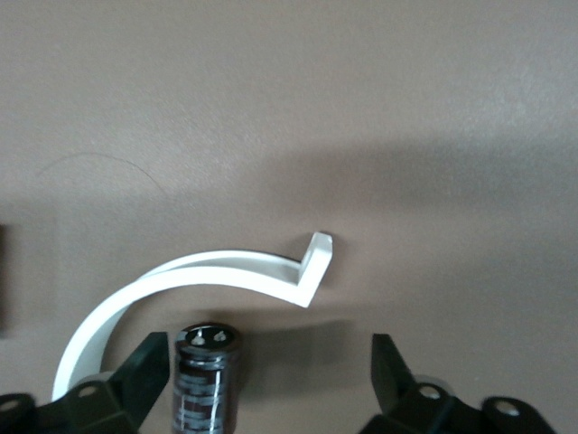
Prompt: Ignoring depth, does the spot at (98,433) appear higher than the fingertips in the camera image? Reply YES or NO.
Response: NO.

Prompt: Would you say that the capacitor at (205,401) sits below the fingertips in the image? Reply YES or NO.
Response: YES.

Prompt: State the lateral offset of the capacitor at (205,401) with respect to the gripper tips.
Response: Looks like 1.0 inches to the left.

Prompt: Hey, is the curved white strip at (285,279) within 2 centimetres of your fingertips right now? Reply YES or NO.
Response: NO

